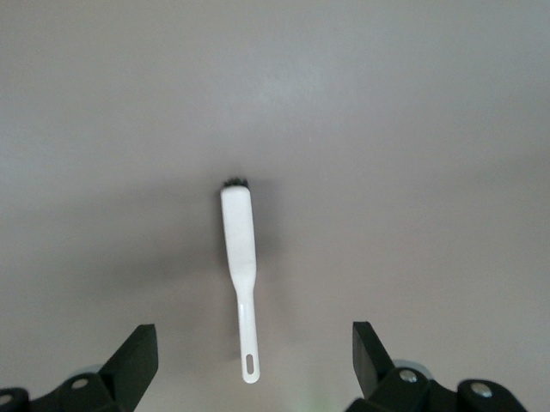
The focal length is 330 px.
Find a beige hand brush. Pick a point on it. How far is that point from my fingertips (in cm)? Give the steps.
Where the fingertips would meet: at (255, 328), depth ≈ 16.4 cm
Beige hand brush: at (241, 257), depth ≈ 47.1 cm
Ahead = object depth − fingertip depth = 47.1 − 16.4 = 30.7 cm
Right of the fingertips ≈ -4.0 cm
Down from the fingertips ≈ 1.1 cm
Distance = √(ahead² + right² + down²) = √(30.7² + (-4.0)² + 1.1²) = 31.0 cm
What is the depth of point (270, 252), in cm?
52.1
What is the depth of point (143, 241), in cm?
49.6
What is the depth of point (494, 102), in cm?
50.0
